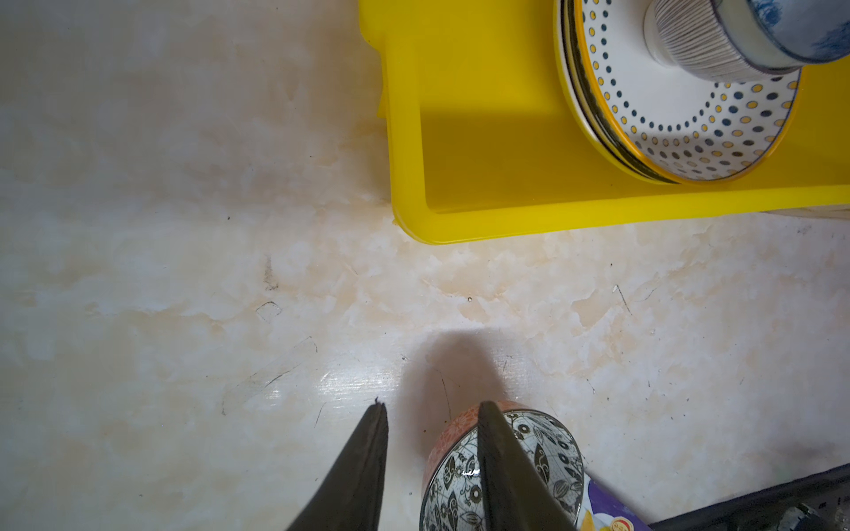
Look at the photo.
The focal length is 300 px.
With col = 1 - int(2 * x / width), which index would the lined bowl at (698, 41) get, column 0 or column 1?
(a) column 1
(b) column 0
(b)
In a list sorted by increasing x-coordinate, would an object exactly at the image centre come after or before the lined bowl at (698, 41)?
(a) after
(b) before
(b)
